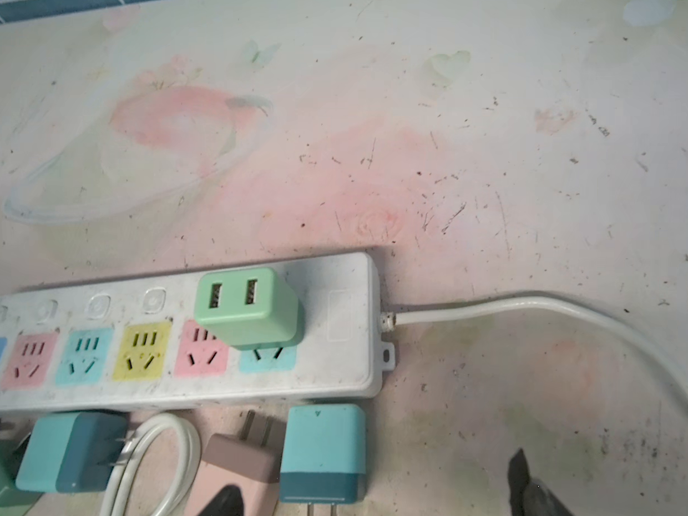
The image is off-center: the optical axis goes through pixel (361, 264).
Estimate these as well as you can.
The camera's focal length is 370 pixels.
Taking the point where the gripper's fingers meet when closed as the origin, give the x, y, z location of the green plug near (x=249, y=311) in mm along the camera axes, x forward, y left, z up.
Answer:
(81, 58, 39)
Estimate the position of the white power strip with respect to the gripper's fingertips: three numbers x, y, z in mm, camera axes x forward, y left, z up.
Answer:
(144, 169, 15)
